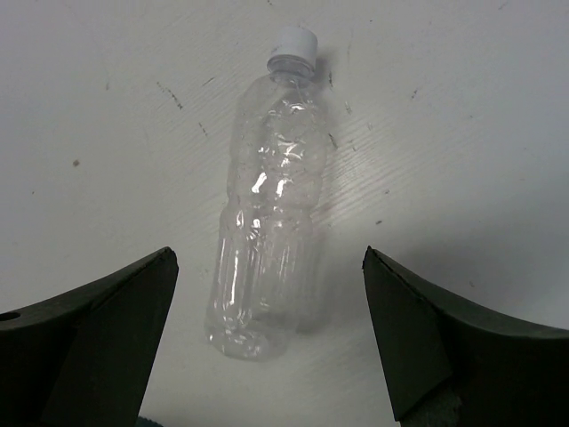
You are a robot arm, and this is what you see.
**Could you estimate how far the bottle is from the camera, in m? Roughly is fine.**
0.25

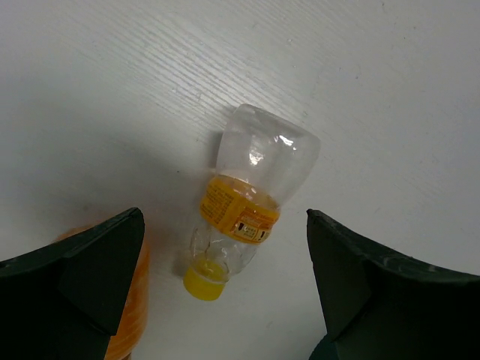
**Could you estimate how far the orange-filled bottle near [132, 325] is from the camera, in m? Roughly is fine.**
0.19

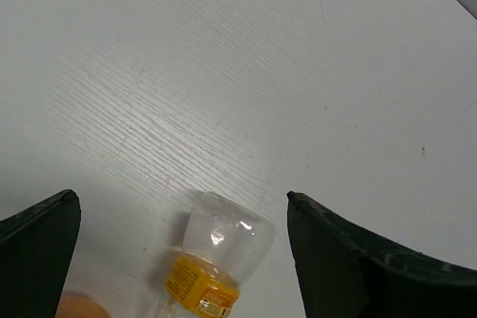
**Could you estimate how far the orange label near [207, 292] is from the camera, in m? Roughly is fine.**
0.27

